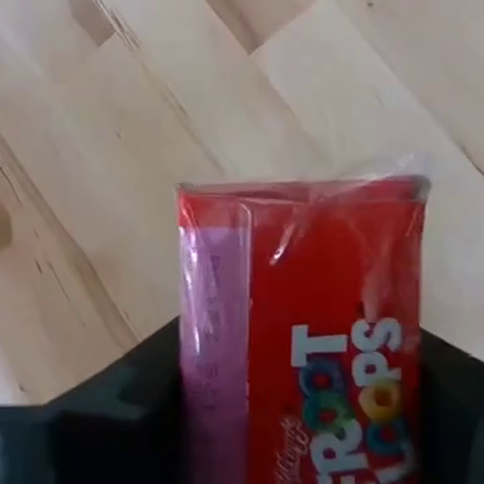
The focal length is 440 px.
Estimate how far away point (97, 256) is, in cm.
21.3
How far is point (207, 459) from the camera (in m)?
0.069
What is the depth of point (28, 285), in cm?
22.0
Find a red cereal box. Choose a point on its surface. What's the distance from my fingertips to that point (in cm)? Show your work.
Where the fingertips would meet: pixel (290, 322), depth ≈ 11.0 cm
Red cereal box: pixel (303, 249), depth ≈ 6.7 cm
Ahead = object depth - fingertip depth = 6.7 - 11.0 = -4.3 cm
Right of the fingertips ≈ -0.2 cm
Down from the fingertips ≈ -1.9 cm
Straight-line distance = √(ahead² + right² + down²) = √((-4.3)² + (-0.2)² + (-1.9)²) = 4.7 cm
